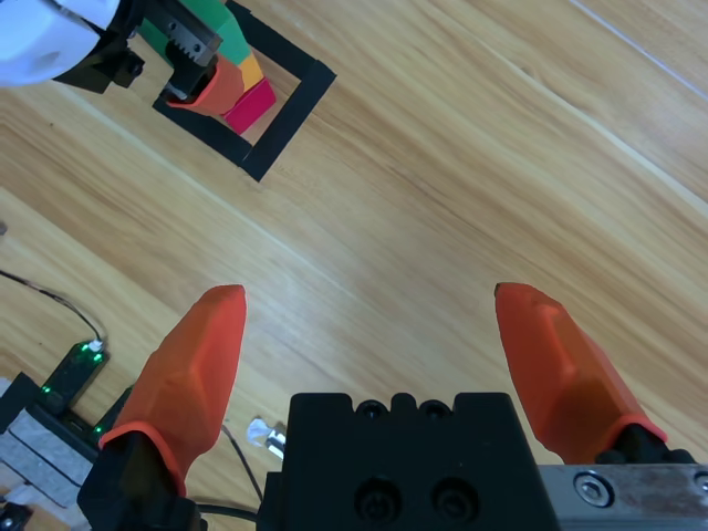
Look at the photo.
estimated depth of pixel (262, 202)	33.3cm
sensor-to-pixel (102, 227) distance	33.3cm
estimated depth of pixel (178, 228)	33.3cm
